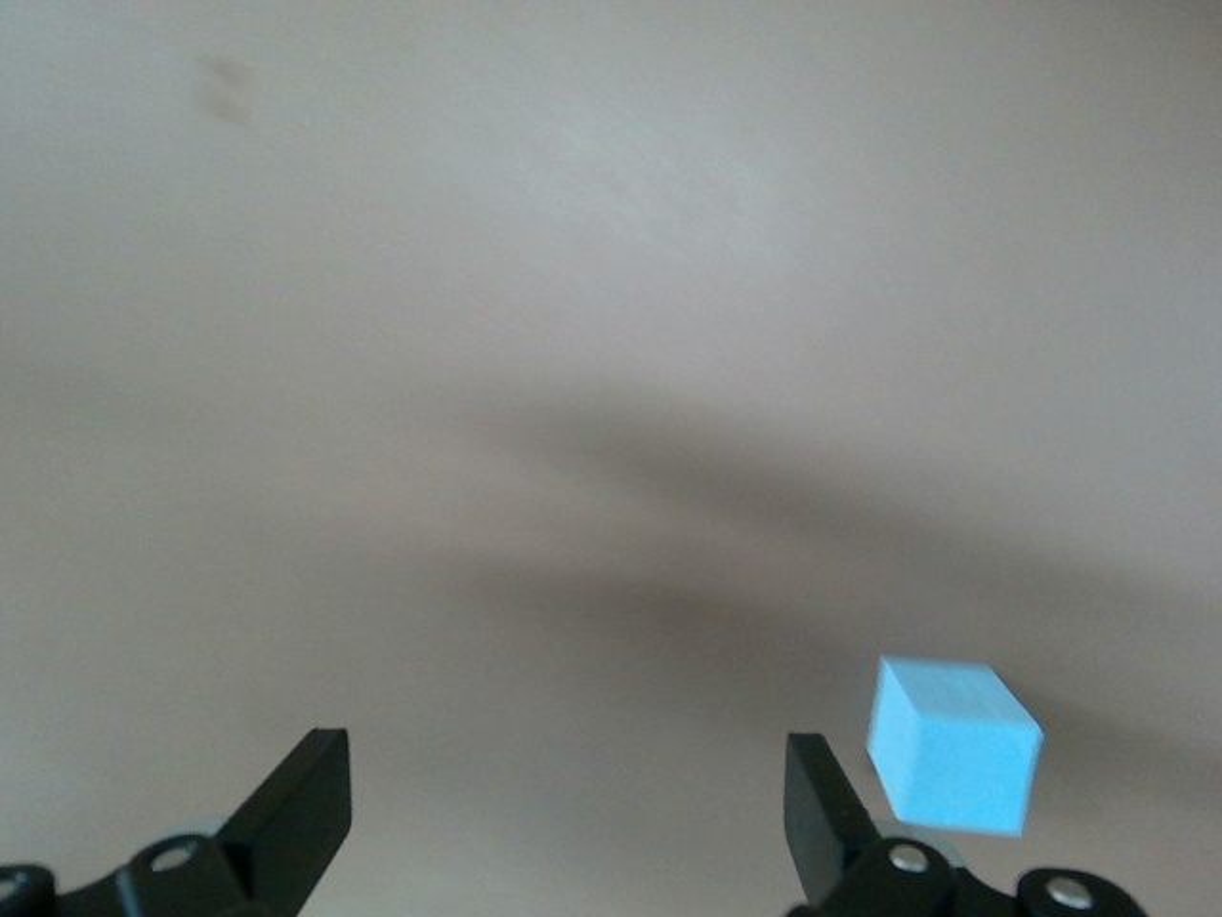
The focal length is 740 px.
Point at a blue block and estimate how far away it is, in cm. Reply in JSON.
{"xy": [951, 746], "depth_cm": 35.7}
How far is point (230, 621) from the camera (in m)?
0.445
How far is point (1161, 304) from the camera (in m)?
0.364
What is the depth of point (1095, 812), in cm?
43.0
